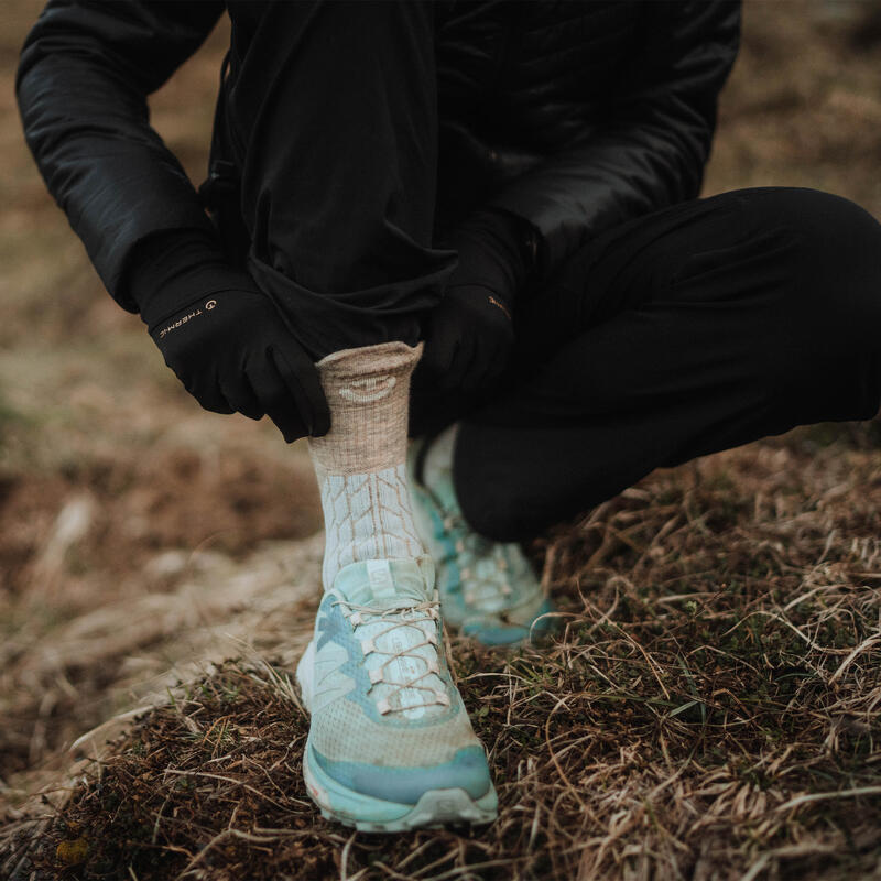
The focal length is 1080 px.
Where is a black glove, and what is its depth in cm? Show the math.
Position in the image: (225, 336)
Endpoints: (141, 243), (317, 435)
Span in pixels = sqrt((317 - 141)^2 + (435 - 243)^2) = 260 px
Actual span: about 17.0 cm
Depth = focal length * actual span / span in pixels = 1080 * 17.0 / 260 = 70.6 cm
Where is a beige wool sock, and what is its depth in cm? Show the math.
Position in the image: (366, 457)
Endpoints: (361, 558), (370, 347)
Span in pixels = sqrt((370 - 361)^2 + (558 - 347)^2) = 211 px
Actual span: about 14.8 cm
Depth = focal length * actual span / span in pixels = 1080 * 14.8 / 211 = 75.8 cm
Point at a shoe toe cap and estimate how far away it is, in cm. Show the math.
Position in the image: (412, 776)
Endpoints: (324, 772), (489, 774)
Span in pixels = sqrt((489 - 324)^2 + (774 - 772)^2) = 165 px
Actual span: about 10.0 cm
Depth = focal length * actual span / span in pixels = 1080 * 10.0 / 165 = 65.5 cm
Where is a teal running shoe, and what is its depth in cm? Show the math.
Position in the image: (389, 707)
Endpoints: (360, 562), (411, 828)
Span in pixels = sqrt((411 - 360)^2 + (828 - 562)^2) = 271 px
Actual span: about 17.3 cm
Depth = focal length * actual span / span in pixels = 1080 * 17.3 / 271 = 68.9 cm
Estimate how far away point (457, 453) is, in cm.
96.6
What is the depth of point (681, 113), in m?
0.921
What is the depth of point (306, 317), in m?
0.694
